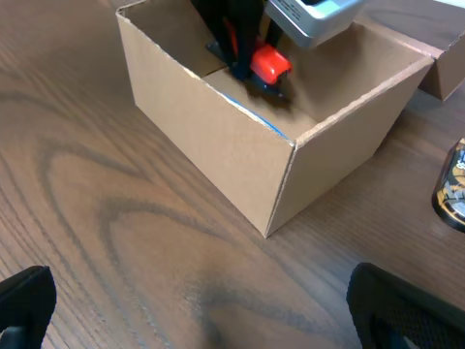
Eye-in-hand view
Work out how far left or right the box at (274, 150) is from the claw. right: 1.6 inches
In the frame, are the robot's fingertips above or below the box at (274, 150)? below
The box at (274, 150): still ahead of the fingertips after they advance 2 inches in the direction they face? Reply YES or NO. YES
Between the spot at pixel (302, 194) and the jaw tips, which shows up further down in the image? the jaw tips
